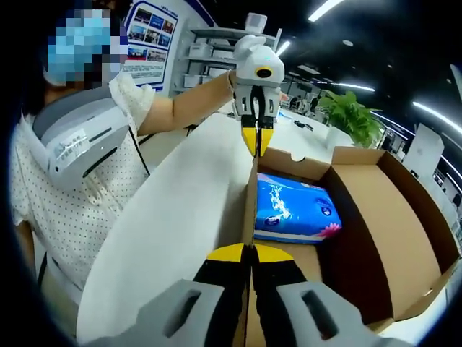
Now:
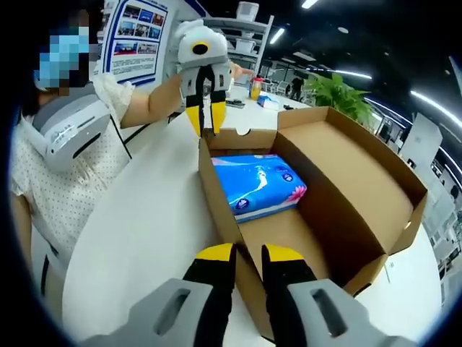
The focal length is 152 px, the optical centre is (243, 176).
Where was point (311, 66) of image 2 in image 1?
[315, 79]
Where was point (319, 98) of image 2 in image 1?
[333, 117]
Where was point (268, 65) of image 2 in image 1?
hidden
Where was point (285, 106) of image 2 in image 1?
[296, 122]
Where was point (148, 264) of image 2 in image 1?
hidden
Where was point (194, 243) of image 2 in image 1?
hidden
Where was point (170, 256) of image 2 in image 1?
hidden
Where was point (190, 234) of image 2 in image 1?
hidden
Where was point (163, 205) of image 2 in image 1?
[197, 233]
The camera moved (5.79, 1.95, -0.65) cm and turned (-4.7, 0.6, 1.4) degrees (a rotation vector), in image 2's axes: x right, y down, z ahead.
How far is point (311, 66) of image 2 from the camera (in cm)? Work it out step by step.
In image 1: (315, 79)
Lens distortion: too large to triangulate
Depth ≈ 395.0 cm
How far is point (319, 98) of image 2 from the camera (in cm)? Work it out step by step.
In image 1: (333, 117)
Lens distortion: too large to triangulate
Depth ≈ 57.3 cm
